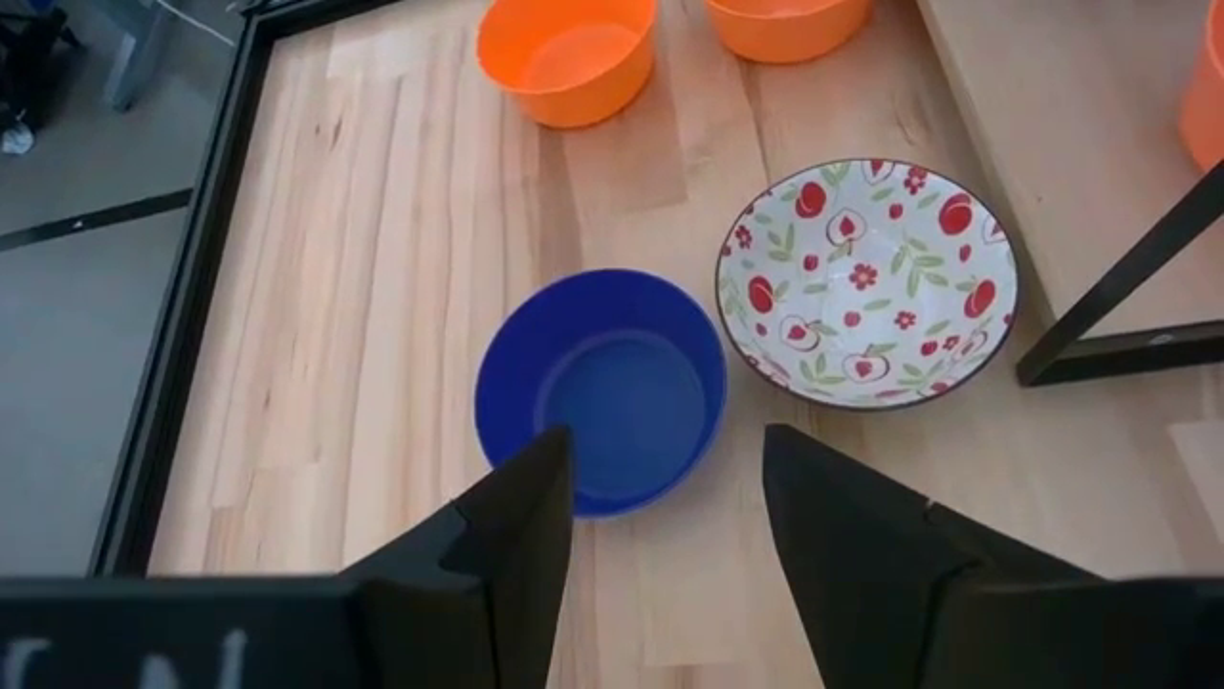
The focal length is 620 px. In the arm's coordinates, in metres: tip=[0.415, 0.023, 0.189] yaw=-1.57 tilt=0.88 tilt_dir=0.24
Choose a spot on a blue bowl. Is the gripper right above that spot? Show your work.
Blue bowl: at (605, 366)
Going straight down, the gripper lands at: (760, 597)
Offset right in the image ≈ -0.069 m
Offset up in the image ≈ 0.117 m
Image right, in the arm's axes = (cos(yaw), sin(yaw)) = (cos(-1.57), sin(-1.57)) = (0.001, -1.000)
Image up, in the arm's axes = (-sin(yaw), cos(yaw)) = (1.000, 0.001)
Move = offset right × image right + offset up × image up = -0.069 × (0.001, -1.000) + 0.117 × (1.000, 0.001) = (0.117, 0.069) m
Target = tip + move = (0.415, 0.023) + (0.117, 0.069) = (0.532, 0.092) m
Length of the move = √(0.117² + 0.069²) = 0.136 m
Lined up (within 0.02 m)? 0.136 ≥ 0.02, so no
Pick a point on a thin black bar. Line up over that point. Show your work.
Thin black bar: at (1158, 251)
Going straight down, the gripper lands at: (760, 597)
Offset right in the image ≈ 0.131 m
Offset up in the image ≈ 0.076 m
Image right, in the arm's axes = (cos(yaw), sin(yaw)) = (cos(-1.57), sin(-1.57)) = (0.001, -1.000)
Image up, in the arm's axes = (-sin(yaw), cos(yaw)) = (1.000, 0.001)
Move = offset right × image right + offset up × image up = 0.131 × (0.001, -1.000) + 0.076 × (1.000, 0.001) = (0.076, -0.131) m
Target = tip + move = (0.415, 0.023) + (0.076, -0.131) = (0.491, -0.108) m
Length of the move = √(0.076² + (-0.131)²) = 0.151 m
Lined up to begin with (within 0.02 m)? 0.151 ≥ 0.02, so no
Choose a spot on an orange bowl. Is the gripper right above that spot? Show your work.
Orange bowl: at (771, 29)
Going straight down, the gripper lands at: (760, 597)
Offset right in the image ≈ 0.043 m
Offset up in the image ≈ 0.298 m
Image right, in the arm's axes = (cos(yaw), sin(yaw)) = (cos(-1.57), sin(-1.57)) = (0.001, -1.000)
Image up, in the arm's axes = (-sin(yaw), cos(yaw)) = (1.000, 0.001)
Move = offset right × image right + offset up × image up = 0.043 × (0.001, -1.000) + 0.298 × (1.000, 0.001) = (0.298, -0.043) m
Target = tip + move = (0.415, 0.023) + (0.298, -0.043) = (0.713, -0.020) m
Length of the move = √(0.298² + (-0.043)²) = 0.301 m
Lined up (within 0.02 m)? 0.301 ≥ 0.02, so no
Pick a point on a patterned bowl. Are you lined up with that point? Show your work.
Patterned bowl: at (869, 286)
Going straight down, the gripper lands at: (760, 597)
Offset right in the image ≈ 0.068 m
Offset up in the image ≈ 0.138 m
Image right, in the arm's axes = (cos(yaw), sin(yaw)) = (cos(-1.57), sin(-1.57)) = (0.001, -1.000)
Image up, in the arm's axes = (-sin(yaw), cos(yaw)) = (1.000, 0.001)
Move = offset right × image right + offset up × image up = 0.068 × (0.001, -1.000) + 0.138 × (1.000, 0.001) = (0.138, -0.068) m
Target = tip + move = (0.415, 0.023) + (0.138, -0.068) = (0.553, -0.045) m
Length of the move = √(0.138² + (-0.068)²) = 0.154 m
Lined up (within 0.02 m)? 0.154 ≥ 0.02, so no
